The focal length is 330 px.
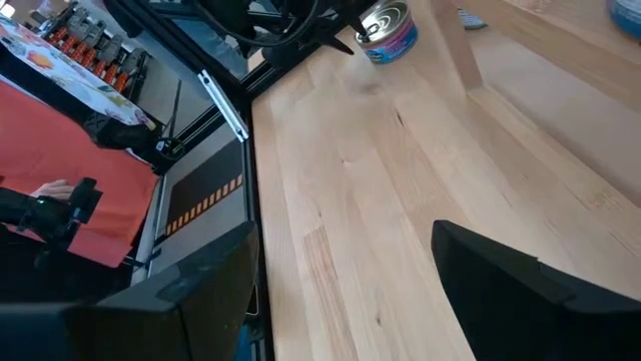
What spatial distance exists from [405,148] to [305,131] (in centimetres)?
18.6

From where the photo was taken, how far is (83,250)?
2.172m

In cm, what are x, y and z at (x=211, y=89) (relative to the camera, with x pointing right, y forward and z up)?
(-19.7, 61.3, 17.1)

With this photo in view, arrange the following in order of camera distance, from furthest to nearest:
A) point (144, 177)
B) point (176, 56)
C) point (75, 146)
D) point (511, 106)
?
point (144, 177), point (75, 146), point (176, 56), point (511, 106)

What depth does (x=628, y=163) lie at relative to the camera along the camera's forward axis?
0.242 m

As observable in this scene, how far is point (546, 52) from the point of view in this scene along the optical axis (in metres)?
0.158

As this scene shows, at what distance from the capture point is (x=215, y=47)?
2.065ft

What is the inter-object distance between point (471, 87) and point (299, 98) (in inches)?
11.85

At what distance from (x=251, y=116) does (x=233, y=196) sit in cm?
18.5

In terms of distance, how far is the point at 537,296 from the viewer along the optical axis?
0.064 metres

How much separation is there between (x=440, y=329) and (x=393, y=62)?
0.354 meters

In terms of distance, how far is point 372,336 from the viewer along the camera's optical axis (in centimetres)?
29.4

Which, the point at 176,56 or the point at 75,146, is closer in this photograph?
the point at 176,56

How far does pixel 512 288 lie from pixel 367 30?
467 mm

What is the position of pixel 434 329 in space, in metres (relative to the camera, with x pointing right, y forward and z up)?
(0.097, 0.267, -0.122)

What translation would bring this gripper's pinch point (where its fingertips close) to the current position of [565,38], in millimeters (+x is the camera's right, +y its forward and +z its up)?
(98, 32, 81)

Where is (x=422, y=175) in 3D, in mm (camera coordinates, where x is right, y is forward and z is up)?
(112, 345, 5)

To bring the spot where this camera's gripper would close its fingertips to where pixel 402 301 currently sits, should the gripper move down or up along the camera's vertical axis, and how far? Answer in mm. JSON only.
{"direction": "down", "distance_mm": 90}

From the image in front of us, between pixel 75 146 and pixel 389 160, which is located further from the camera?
pixel 75 146

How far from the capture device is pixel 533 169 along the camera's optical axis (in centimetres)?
28.1

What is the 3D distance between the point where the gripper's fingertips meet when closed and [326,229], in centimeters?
28.3

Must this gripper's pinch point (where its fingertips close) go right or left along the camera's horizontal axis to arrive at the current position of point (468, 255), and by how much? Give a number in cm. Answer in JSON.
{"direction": "right", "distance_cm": 3.1}

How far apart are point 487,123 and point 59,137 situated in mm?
2869

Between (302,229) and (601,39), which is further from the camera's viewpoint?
(302,229)

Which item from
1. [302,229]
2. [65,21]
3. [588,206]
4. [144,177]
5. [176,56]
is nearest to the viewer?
[588,206]

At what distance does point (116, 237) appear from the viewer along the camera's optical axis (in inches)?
93.69

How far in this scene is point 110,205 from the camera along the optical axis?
2.458m
